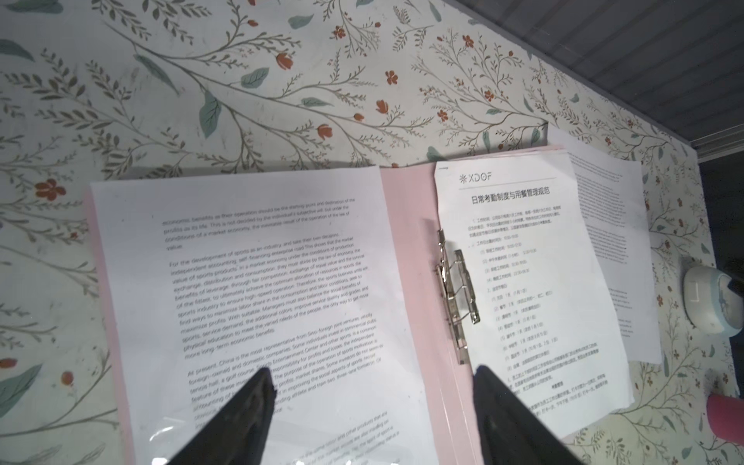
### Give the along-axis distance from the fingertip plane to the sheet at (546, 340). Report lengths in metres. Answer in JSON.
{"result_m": 0.154}

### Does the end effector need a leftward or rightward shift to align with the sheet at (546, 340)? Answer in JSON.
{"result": "right"}

